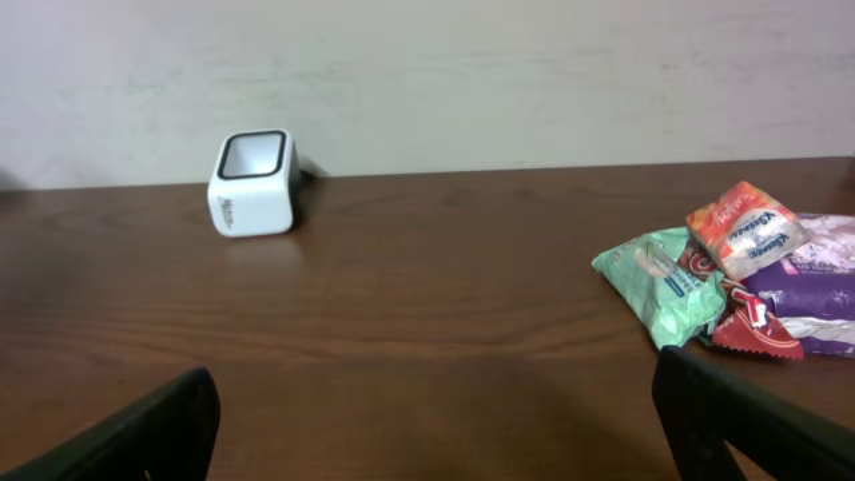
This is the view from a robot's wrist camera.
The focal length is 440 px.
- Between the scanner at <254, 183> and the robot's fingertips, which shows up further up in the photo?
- The scanner at <254, 183>
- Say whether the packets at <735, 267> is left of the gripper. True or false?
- False
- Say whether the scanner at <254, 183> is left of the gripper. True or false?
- True
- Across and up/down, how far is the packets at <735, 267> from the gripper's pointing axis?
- Right by 0.22 meters, down by 0.07 meters
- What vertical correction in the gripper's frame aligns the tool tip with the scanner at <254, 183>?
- Down by 0.07 meters
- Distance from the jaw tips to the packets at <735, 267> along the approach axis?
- 0.19 meters
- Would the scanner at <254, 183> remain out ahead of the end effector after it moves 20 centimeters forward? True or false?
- True
